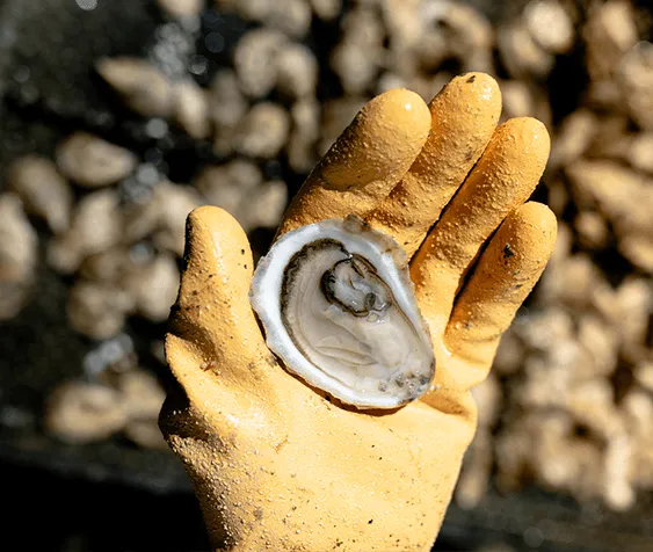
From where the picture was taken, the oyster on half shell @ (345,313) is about 33 centimeters away.
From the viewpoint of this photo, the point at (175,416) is 31 centimeters away.
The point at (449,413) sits 36 centimeters from the camera.
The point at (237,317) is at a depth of 31 centimeters.
